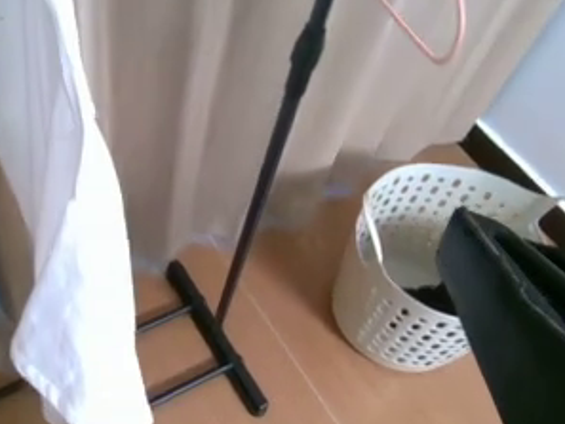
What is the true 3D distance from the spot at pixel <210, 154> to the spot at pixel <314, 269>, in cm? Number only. 44
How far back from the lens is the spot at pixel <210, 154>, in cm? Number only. 127
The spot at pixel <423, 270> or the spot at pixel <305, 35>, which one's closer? spot at pixel <305, 35>
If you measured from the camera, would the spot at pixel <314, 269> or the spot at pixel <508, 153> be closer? spot at pixel <314, 269>
